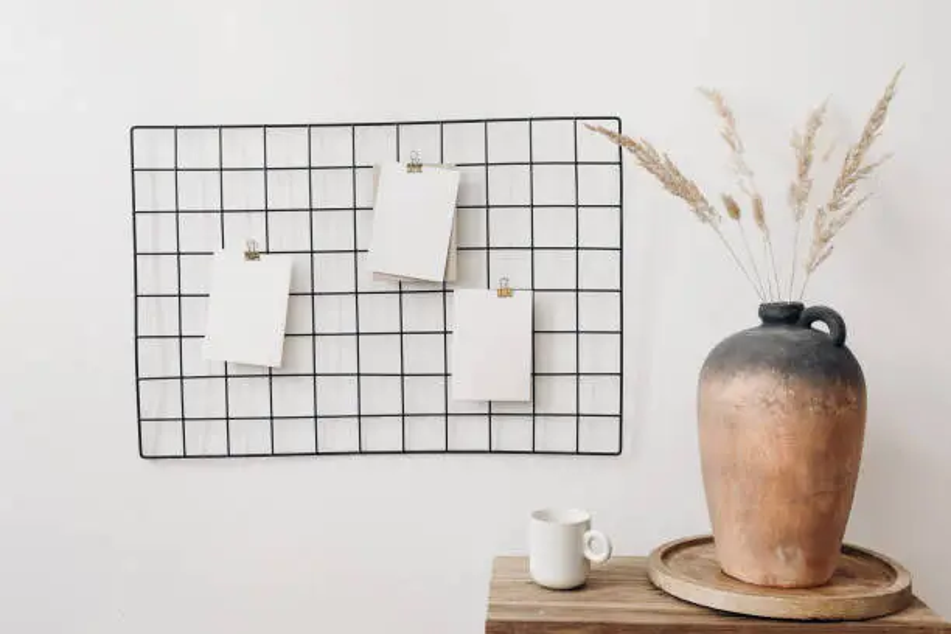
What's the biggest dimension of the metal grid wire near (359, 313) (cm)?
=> 63cm
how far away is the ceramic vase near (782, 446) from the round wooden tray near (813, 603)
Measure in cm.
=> 17cm
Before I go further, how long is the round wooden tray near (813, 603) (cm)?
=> 29cm
